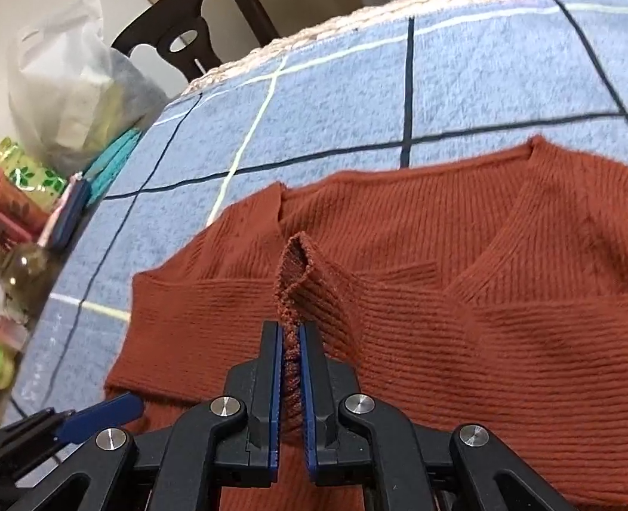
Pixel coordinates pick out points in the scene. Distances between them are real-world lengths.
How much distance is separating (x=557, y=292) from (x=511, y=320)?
0.025m

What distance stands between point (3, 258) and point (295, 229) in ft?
1.999

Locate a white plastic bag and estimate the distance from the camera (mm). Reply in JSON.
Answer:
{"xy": [73, 77], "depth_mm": 561}

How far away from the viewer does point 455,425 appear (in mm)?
125

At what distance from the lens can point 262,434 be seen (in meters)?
0.072

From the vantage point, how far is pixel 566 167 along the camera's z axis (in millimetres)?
159

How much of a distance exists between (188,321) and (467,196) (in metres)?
0.187

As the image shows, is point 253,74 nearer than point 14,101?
Yes

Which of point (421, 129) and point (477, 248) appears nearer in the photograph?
point (477, 248)

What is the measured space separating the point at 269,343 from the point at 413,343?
0.072 metres

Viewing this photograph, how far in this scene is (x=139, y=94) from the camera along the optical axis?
663 mm

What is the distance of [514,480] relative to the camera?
0.055 metres

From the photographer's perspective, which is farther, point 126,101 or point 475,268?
point 126,101

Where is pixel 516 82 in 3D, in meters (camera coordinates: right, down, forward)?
(0.150, -0.123, 0.216)

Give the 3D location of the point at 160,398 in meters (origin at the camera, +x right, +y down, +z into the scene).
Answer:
(-0.096, 0.093, 0.208)

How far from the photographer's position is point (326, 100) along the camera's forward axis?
32.0cm

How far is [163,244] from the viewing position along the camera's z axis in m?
0.321

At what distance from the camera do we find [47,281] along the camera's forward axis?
0.431m
